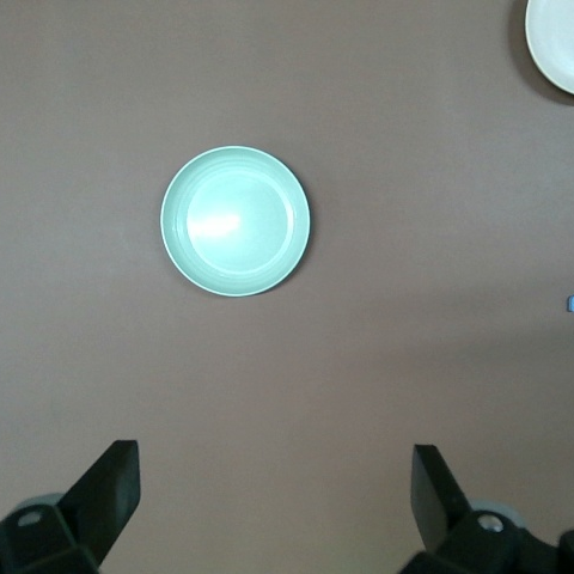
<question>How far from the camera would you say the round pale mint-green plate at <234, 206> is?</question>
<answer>Around 63.8 cm.</answer>
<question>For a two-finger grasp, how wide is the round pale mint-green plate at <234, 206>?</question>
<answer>Around 19.8 cm.</answer>
